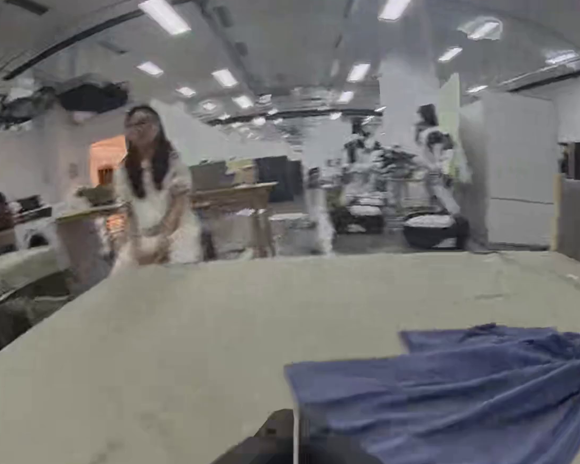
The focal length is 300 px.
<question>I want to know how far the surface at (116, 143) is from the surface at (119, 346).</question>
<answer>7.34 m</answer>
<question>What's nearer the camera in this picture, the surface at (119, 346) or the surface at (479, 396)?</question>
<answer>the surface at (479, 396)</answer>
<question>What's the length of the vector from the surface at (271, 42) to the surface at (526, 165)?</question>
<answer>6.53 m</answer>
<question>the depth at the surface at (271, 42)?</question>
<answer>6.80 m</answer>
